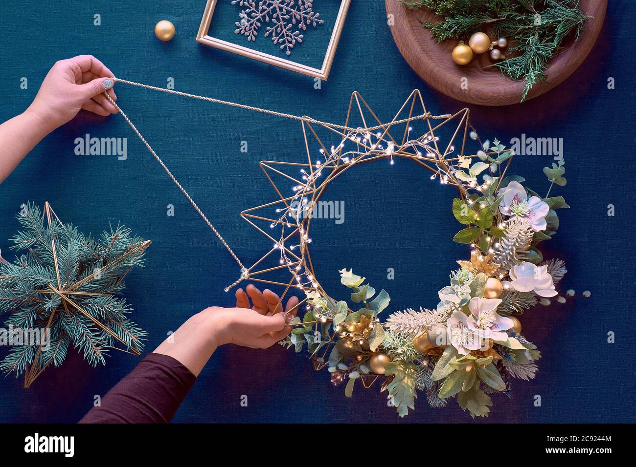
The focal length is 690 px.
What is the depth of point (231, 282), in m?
0.945
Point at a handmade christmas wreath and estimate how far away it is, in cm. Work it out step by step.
Location: (470, 295)
Edges: (116, 78), (539, 356)
Size in the image = √((539 − 116)² + (356 − 78)²) = 506 px
Physical size ≈ 63.3 cm
Depth = focal length × physical size ÷ size in the image = 690 × 63.3 ÷ 506 = 86.3 cm
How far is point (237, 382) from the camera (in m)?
0.938
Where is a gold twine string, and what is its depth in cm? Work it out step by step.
Location: (246, 107)
Edges: (149, 150), (447, 117)
Size in the image = √((447 − 149)² + (150 − 117)²) = 300 px
Physical size ≈ 39.3 cm
Depth = focal length × physical size ÷ size in the image = 690 × 39.3 ÷ 300 = 90.4 cm
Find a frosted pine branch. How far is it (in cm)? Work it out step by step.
Location: (414, 321)
Edges: (386, 325), (447, 316)
Size in the image = √((447 − 386)² + (325 − 316)²) = 62 px
Physical size ≈ 7.6 cm
Depth = focal length × physical size ÷ size in the image = 690 × 7.6 ÷ 62 = 84.6 cm
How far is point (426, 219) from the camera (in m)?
0.946
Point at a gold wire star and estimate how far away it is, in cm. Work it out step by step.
Location: (337, 168)
Edges: (228, 287), (466, 109)
Size in the image = √((466 − 228)² + (287 − 109)²) = 297 px
Physical size ≈ 40.3 cm
Depth = focal length × physical size ÷ size in the image = 690 × 40.3 ÷ 297 = 93.6 cm
